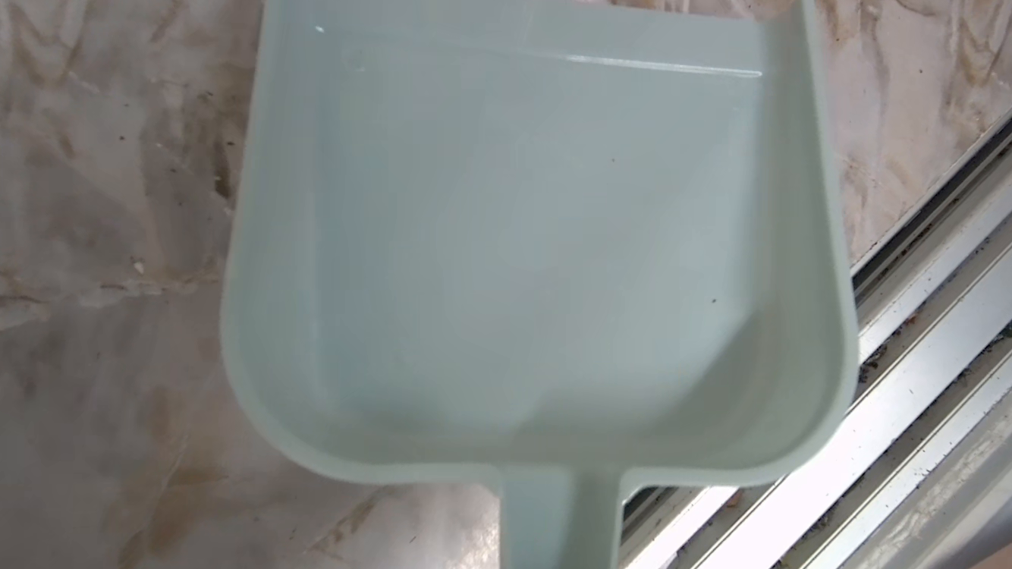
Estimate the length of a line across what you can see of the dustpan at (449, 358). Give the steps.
Real size ≈ 11.4 cm
Opposite edges: (222, 335), (851, 399)
Size in pixels = √((851 − 222)² + (399 − 335)²) = 632 px
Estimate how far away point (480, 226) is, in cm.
12.0
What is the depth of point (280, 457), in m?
0.16
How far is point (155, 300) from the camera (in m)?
0.15
